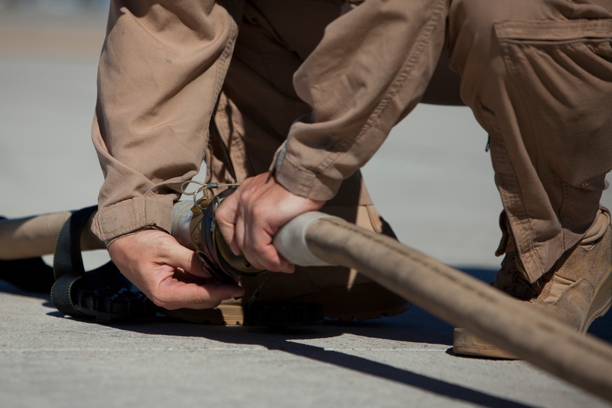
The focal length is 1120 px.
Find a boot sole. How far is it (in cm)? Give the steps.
Position in the image: (330, 300)
Endpoints: (161, 312), (407, 301)
Size in pixels = √((407 - 161)² + (312 - 301)²) = 246 px
True size ≈ 31.5 cm
Distance from the camera = focal length × true size / size in pixels = 1120 × 31.5 / 246 = 143.4 cm
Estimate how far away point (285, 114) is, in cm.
146.9
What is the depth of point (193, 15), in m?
1.386
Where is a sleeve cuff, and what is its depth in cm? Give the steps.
Position in the image: (133, 217)
Endpoints: (91, 227), (171, 207)
Size in pixels = √((171 - 91)² + (227 - 207)²) = 82 px
True size ≈ 9.7 cm
Distance from the camera = focal length × true size / size in pixels = 1120 × 9.7 / 82 = 132.5 cm
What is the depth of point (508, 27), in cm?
115.8
